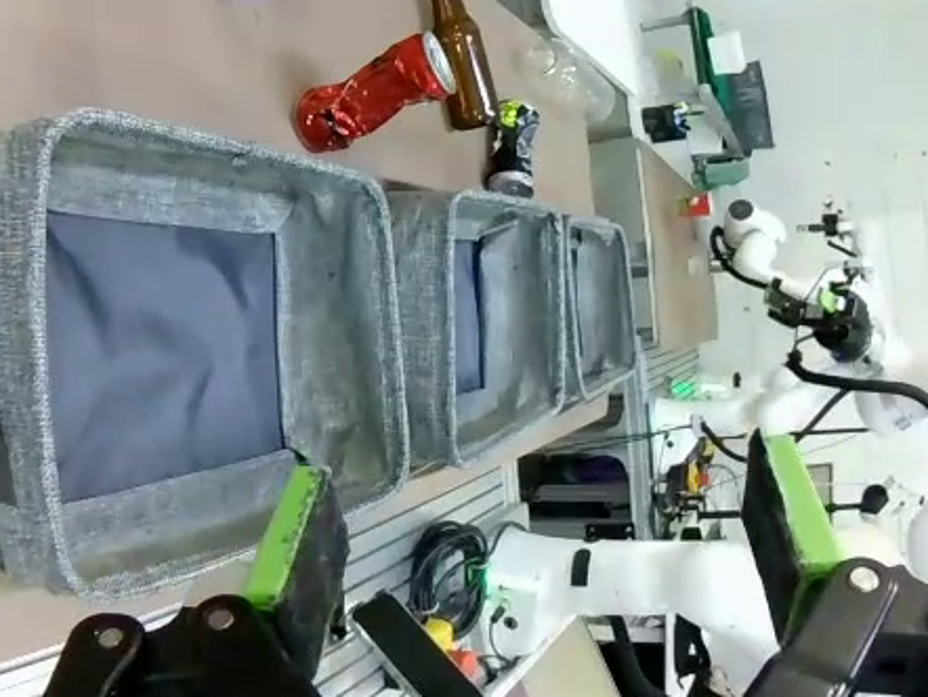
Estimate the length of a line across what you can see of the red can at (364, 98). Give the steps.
Physical span ≈ 13.1 cm
Edge pixels: (296, 132), (447, 57)
Apparent span = √((447 − 296)² + (132 − 57)²) = 169 px
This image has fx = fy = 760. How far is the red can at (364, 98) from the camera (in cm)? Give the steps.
Depth = focal length × physical span / apparent span = 760 × 13.1 / 169 = 58.9 cm
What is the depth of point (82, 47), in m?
0.41
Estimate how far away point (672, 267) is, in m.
2.26
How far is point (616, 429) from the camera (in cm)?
207.6
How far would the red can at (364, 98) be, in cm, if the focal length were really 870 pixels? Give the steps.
Depth = focal length × physical span / apparent span = 870 × 13.1 / 169 = 67.4 cm
